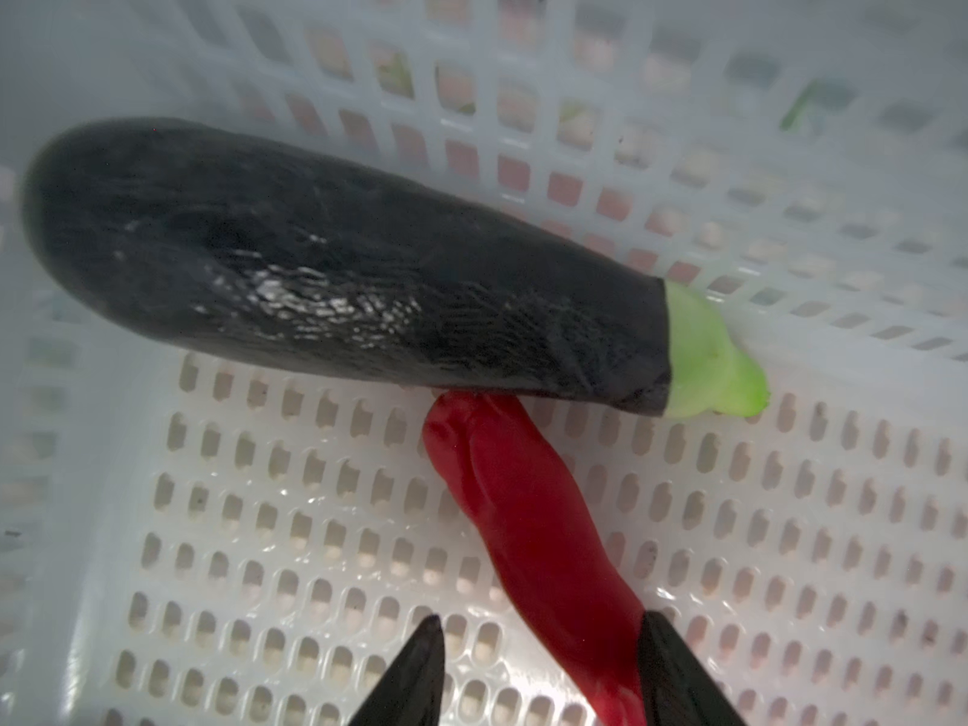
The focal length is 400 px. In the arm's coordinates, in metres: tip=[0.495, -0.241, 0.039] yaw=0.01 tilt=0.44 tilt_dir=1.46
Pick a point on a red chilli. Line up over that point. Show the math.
Red chilli: at (527, 522)
Going straight down, the gripper lands at: (535, 627)
Offset right in the picture ≈ -0.003 m
Offset up in the picture ≈ 0.023 m
Picture right, in the arm's axes = (cos(yaw), sin(yaw)) = (cos(0.01), sin(0.01)) = (1.000, 0.010)
Picture up, in the arm's axes = (-sin(yaw), cos(yaw)) = (-0.010, 1.000)
Move = offset right × picture right + offset up × picture up = -0.003 × (1.000, 0.010) + 0.023 × (-0.010, 1.000) = (-0.003, 0.023) m
Target = tip + move = (0.495, -0.241) + (-0.003, 0.023) = (0.492, -0.218) m
Length of the move = √((-0.003)² + 0.023²) = 0.023 m
Already lined up (within 0.02 m)? 0.023 ≥ 0.02, so no
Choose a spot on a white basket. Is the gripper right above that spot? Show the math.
White basket: at (855, 503)
Going straight down, the gripper lands at: (535, 627)
Offset right in the picture ≈ 0.095 m
Offset up in the picture ≈ 0.021 m
Picture right, in the arm's axes = (cos(yaw), sin(yaw)) = (cos(0.01), sin(0.01)) = (1.000, 0.010)
Picture up, in the arm's axes = (-sin(yaw), cos(yaw)) = (-0.010, 1.000)
Move = offset right × picture right + offset up × picture up = 0.095 × (1.000, 0.010) + 0.021 × (-0.010, 1.000) = (0.095, 0.022) m
Target = tip + move = (0.495, -0.241) + (0.095, 0.022) = (0.590, -0.219) m
Length of the move = √(0.095² + 0.022²) = 0.098 m
Lined up (within 0.02 m)? 0.098 ≥ 0.02, so no
